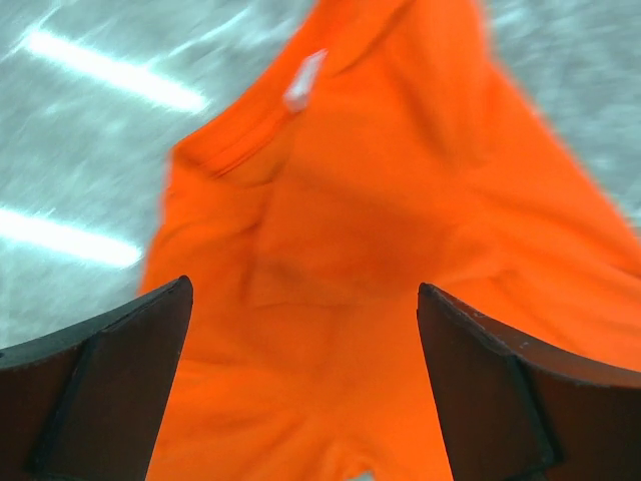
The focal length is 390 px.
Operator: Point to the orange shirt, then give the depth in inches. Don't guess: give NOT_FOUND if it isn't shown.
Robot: (382, 230), 11 inches
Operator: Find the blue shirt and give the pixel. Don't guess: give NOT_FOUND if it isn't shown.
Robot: NOT_FOUND
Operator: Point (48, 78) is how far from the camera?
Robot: 8 inches
